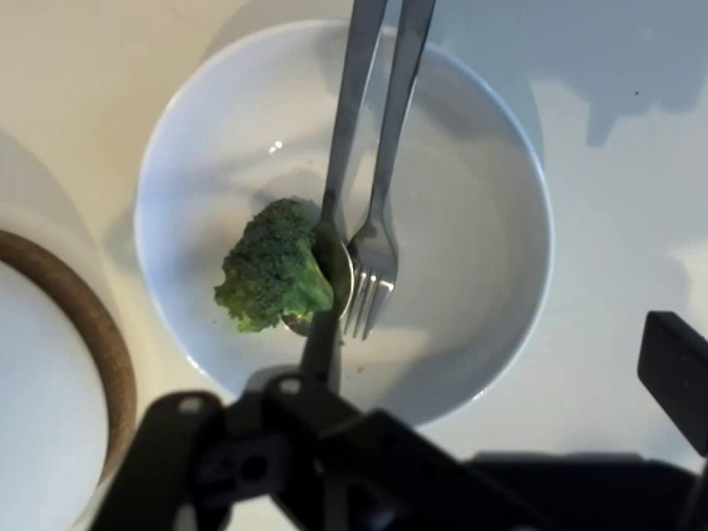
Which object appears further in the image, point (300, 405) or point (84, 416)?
point (84, 416)

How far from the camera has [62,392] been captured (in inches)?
11.04

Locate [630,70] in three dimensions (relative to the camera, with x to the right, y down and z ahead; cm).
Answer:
(12.4, -8.8, 24.5)

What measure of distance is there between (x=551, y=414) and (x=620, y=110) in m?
0.158

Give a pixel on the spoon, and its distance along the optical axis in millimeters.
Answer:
[343, 138], 236 millimeters

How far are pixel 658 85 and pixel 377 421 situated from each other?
22.6 centimetres

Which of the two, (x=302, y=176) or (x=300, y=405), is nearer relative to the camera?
(x=300, y=405)

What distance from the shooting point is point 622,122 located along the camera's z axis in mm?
251

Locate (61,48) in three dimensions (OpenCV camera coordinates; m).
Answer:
(-0.148, -0.110, 0.294)

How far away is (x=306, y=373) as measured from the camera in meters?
0.123

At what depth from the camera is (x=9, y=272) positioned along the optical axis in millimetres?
303

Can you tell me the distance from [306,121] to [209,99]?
4.9 cm

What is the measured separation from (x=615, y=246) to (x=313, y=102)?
0.535 ft

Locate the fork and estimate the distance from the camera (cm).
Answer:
[388,157], 26.3 cm

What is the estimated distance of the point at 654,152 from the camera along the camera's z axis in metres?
0.251

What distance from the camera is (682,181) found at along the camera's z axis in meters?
0.252

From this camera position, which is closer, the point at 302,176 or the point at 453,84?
the point at 453,84

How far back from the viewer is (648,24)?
0.783ft

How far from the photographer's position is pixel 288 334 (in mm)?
305
